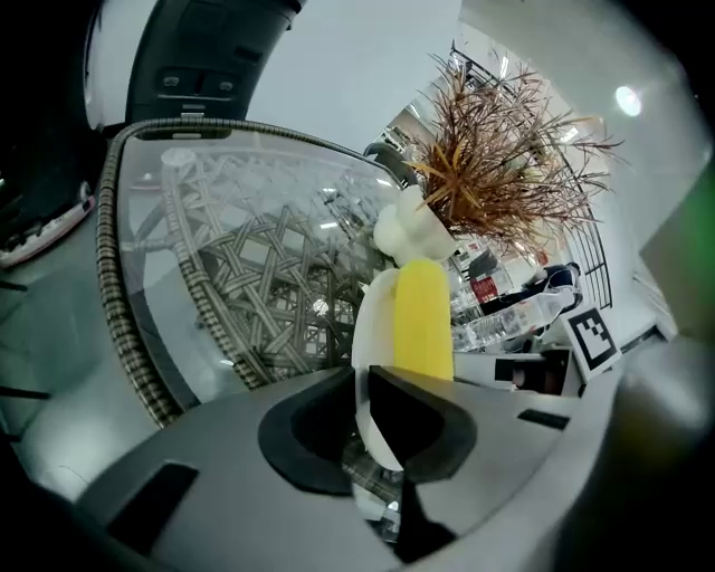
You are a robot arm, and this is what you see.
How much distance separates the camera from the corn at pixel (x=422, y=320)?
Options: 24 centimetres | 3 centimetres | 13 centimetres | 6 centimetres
13 centimetres
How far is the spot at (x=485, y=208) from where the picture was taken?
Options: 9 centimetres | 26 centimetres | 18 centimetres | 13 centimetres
13 centimetres
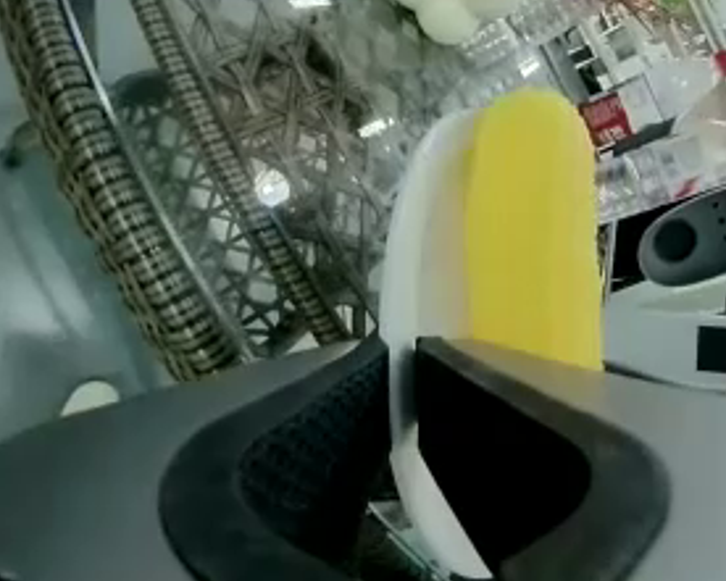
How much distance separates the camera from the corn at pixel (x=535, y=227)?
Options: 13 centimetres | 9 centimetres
13 centimetres
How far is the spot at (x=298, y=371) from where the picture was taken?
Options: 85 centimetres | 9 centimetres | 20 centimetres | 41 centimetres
9 centimetres
